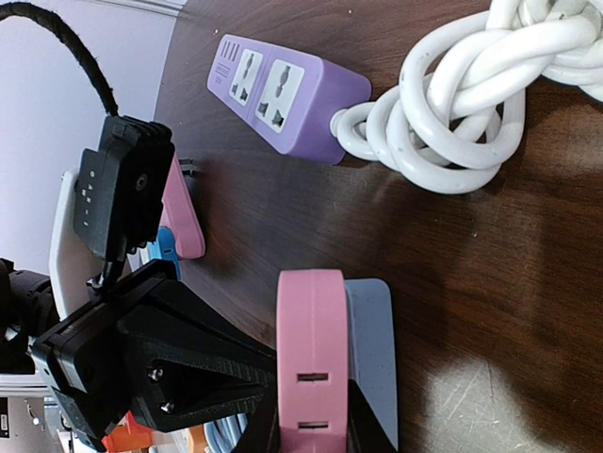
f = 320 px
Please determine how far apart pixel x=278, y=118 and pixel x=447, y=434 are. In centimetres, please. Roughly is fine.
16 centimetres
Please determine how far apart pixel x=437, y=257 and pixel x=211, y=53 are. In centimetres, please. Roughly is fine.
35 centimetres
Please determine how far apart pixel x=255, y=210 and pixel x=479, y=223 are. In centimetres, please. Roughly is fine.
16 centimetres
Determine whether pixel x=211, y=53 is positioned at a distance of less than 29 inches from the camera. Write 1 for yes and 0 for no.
1
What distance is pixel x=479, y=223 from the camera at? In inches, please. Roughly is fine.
4 inches
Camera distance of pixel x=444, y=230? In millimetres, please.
113 millimetres
